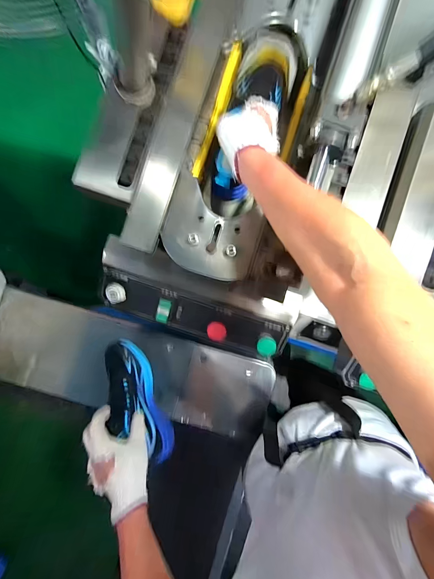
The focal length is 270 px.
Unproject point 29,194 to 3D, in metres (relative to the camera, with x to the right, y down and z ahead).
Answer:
(-1.111, -0.563, 1.578)

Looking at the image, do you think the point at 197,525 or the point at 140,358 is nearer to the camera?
the point at 140,358

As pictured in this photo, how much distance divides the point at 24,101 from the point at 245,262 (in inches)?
67.54

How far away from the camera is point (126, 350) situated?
588 millimetres

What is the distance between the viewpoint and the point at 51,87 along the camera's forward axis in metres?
1.450

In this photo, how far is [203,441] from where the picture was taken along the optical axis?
763mm

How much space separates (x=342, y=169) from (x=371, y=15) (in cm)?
20.1

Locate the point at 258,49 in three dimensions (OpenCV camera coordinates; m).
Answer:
(0.077, -0.440, 0.489)

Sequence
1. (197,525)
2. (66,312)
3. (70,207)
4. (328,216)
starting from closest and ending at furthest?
(328,216), (197,525), (66,312), (70,207)

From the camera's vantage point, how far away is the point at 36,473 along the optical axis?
0.832 m

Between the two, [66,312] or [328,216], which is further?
[66,312]

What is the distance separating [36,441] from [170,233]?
2.779 feet

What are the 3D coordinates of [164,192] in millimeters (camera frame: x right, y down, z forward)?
(-89, -164, 453)

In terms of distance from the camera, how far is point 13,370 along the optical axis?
74.5cm

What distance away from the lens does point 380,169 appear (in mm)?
473

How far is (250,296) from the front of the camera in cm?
54.7

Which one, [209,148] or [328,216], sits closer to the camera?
[328,216]

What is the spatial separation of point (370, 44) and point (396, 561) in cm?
57.1

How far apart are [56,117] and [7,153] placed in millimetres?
336

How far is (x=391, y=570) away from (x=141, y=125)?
0.604 m

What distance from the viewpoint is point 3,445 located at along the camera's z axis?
2.523 ft

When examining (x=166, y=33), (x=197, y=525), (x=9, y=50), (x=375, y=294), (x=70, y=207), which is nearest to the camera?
(x=375, y=294)

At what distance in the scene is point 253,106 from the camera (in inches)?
15.79
